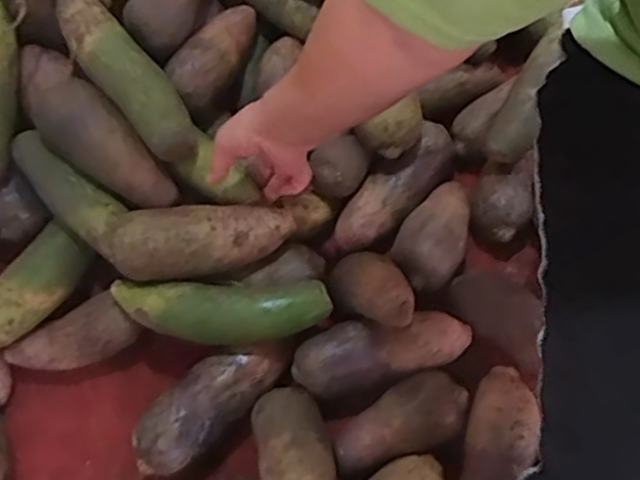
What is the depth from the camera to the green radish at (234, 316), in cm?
57.8
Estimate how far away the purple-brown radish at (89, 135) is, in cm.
62.1
